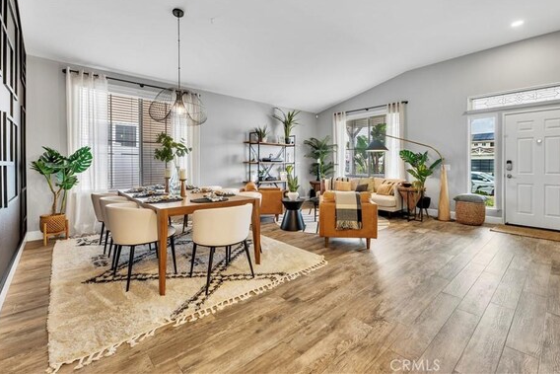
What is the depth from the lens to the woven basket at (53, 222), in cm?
388.3
